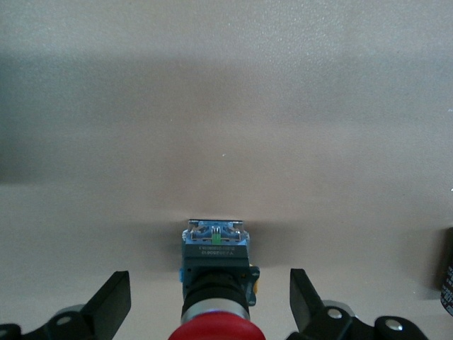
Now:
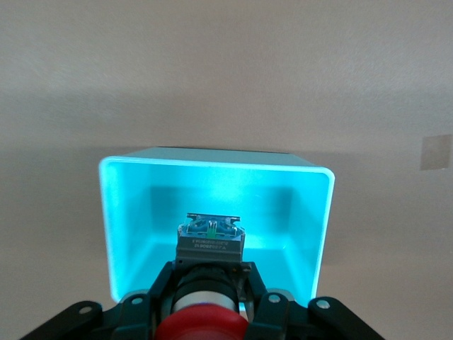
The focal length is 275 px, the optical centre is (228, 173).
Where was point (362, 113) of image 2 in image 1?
out of view
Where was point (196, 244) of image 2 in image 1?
moved
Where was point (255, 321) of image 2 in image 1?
on the gripper
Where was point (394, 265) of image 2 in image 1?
[133, 180]
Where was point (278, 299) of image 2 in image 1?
on the gripper
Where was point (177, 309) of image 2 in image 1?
on the gripper
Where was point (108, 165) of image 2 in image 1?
out of view
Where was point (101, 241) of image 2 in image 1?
out of view
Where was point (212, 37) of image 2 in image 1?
out of view
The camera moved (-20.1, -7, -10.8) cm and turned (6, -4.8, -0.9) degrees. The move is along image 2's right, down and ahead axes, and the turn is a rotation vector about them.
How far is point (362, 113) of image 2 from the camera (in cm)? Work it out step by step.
Same point in image 1: out of view, so can't triangulate
Depth ≈ 22.5 cm
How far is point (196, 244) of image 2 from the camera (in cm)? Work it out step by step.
Same point in image 1: it moved, so can't triangulate
Depth ≈ 14.3 cm
